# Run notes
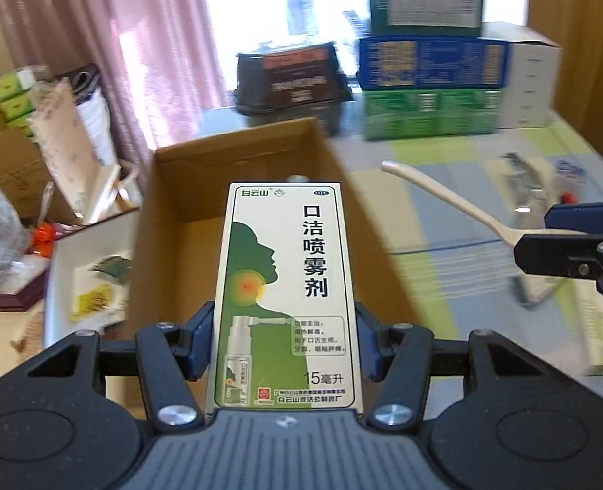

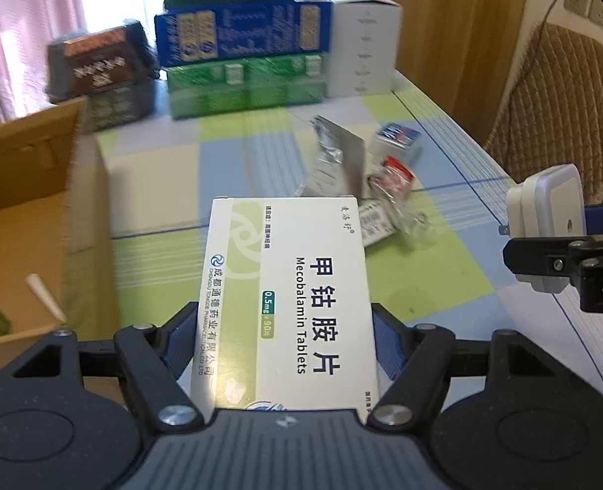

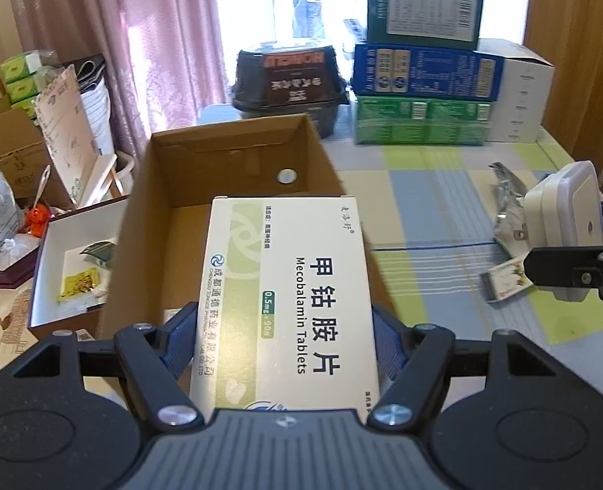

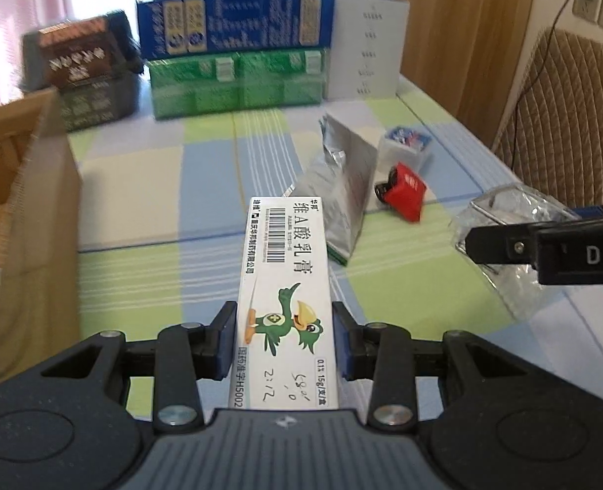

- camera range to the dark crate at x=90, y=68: 409 mm
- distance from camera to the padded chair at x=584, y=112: 628 mm
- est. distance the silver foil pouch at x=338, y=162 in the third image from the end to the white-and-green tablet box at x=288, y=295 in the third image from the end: 303 mm
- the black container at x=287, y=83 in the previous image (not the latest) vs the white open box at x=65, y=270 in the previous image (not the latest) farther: The white open box
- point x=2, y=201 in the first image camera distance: 776 mm
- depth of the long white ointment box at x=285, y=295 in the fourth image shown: 139 mm
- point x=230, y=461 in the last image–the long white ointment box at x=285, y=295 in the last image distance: 90 mm
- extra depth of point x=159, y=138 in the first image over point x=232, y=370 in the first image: 1510 mm
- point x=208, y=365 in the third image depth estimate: 116 mm
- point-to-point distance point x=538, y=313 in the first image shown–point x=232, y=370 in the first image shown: 386 mm
